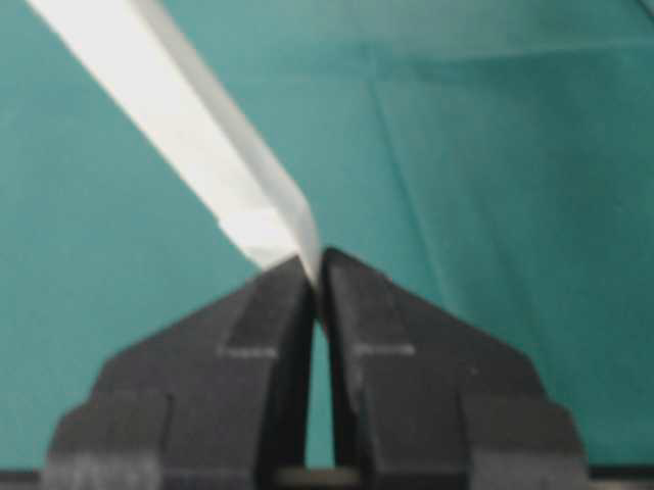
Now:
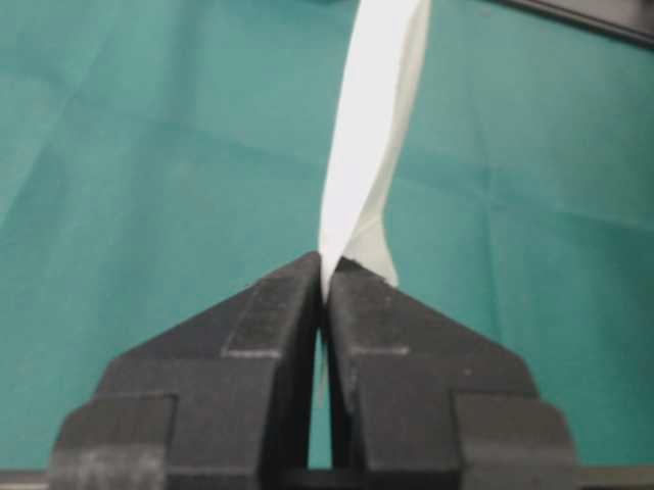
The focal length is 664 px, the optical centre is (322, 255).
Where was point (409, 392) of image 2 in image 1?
on the gripper
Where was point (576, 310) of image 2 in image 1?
[447, 87]
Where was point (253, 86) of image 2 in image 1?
out of view
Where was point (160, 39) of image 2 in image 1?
out of view
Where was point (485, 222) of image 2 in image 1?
[343, 35]
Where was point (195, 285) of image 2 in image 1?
[67, 169]
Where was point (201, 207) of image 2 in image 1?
[56, 101]
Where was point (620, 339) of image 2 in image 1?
[495, 100]
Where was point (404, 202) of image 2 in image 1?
[257, 40]
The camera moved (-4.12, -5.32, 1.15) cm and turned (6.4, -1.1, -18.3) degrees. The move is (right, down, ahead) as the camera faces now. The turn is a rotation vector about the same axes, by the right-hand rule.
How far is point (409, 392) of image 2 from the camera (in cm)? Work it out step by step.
In image 1: it moves with the camera, so can't triangulate
Depth by eye: about 7.4 cm
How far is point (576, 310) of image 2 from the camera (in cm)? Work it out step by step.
In image 1: (447, 87)
Lens distortion: small
Corrected for the turn = (447, 87) rotated by (-6.4, 1.1, 18.3) degrees = (492, 211)
Parallax in y = 211 - 310 = -99 px
Pixels from centre = 211 - 255 = -44 px
Depth = (focal length * move down - pixels from centre * move ahead) / parallax = (664 * (-5.32) - (-44) * 1.15) / (-99) = (-3532.48 - (-50.6)) / (-99) = -3481.88 / (-99) = 35.2 cm
